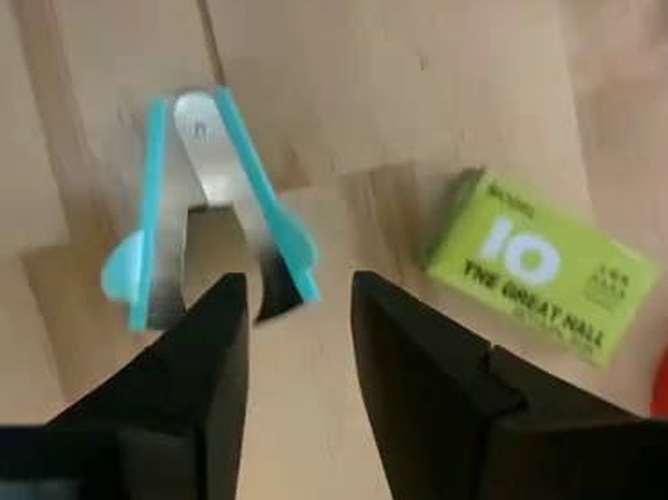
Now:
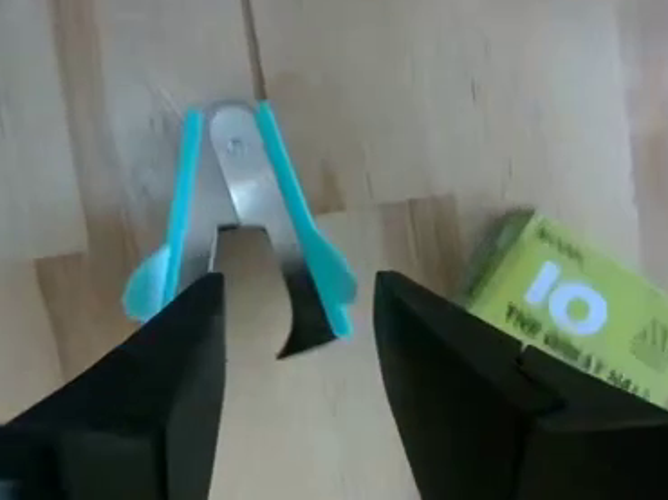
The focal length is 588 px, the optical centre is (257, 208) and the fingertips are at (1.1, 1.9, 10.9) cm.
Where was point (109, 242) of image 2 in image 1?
[87, 231]
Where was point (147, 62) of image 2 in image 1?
[111, 57]
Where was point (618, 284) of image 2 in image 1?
[567, 233]
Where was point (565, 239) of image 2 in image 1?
[515, 194]
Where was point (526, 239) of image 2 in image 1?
[478, 197]
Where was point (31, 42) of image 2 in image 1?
out of view
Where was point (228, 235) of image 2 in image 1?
[198, 215]
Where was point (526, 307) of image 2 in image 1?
[483, 262]
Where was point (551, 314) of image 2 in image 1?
[507, 266]
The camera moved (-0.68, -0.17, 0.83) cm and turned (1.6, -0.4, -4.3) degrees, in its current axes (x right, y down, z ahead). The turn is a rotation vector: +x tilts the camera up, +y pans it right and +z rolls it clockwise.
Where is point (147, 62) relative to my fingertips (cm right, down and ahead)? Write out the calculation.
In image 1: (111, 57)
Lens distortion: small
With the camera's turn undone = (111, 57) rotated by (-1.6, 0.4, 4.3) degrees = (127, 64)
Disparity in x = 127 - 147 = -20 px
Pixels from centre = 127 - 257 = -130 px
Depth = (focal length · move right - pixels from centre · move ahead) / disparity = (588 · (-0.68) - (-130) · 0.83) / (-20) = (-399.84 - (-107.9)) / (-20) = -291.94 / (-20) = 14.6 cm
Right of the camera = (x - centre x) · depth / focal length = (147 - 257) · 14.6 / 588 = -2.7 cm
Down from the camera = (y - centre y) · depth / focal length = (62 - 208) · 14.6 / 588 = -3.6 cm
Offset = (right, down, depth) - fingertips = (-2.7, -3.6, 14.6) - (1.1, 1.9, 10.9) = (-3.8, -5.5, 3.7) cm
Between the fingers? no
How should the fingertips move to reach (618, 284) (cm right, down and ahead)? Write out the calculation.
In image 1: (567, 233)
Lens distortion: small
With the camera's turn undone = (567, 233) rotated by (-1.6, 0.4, 4.3) degrees = (570, 273)
Disparity in x = 570 - 618 = -48 px
Pixels from centre = 570 - 257 = 313 px
Depth = (focal length · move right - pixels from centre · move ahead) / disparity = (588 · (-0.68) - 313 · 0.83) / (-48) = (-399.84 - 259.79) / (-48) = -659.63 / (-48) = 13.7 cm
Right of the camera = (x - centre x) · depth / focal length = (618 - 257) · 13.7 / 588 = 8.4 cm
Down from the camera = (y - centre y) · depth / focal length = (284 - 208) · 13.7 / 588 = 1.8 cm
Offset = (right, down, depth) - fingertips = (8.4, 1.8, 13.7) - (1.1, 1.9, 10.9) = (7.3, -0.1, 2.8) cm
Between the fingers? no
